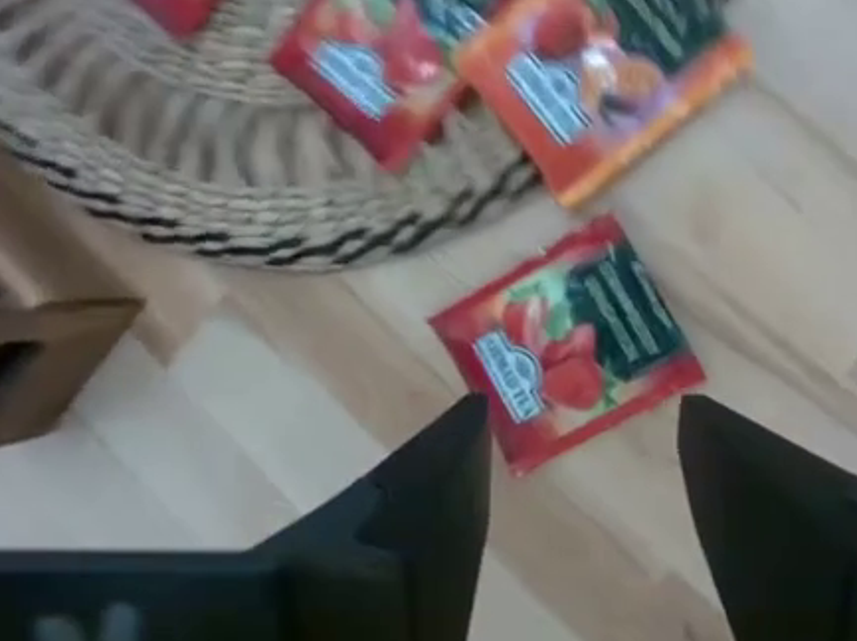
Fingertips to the red tea sachet at (565, 339): how far? Round it. Tell me briefly.

Something like 12 centimeters.

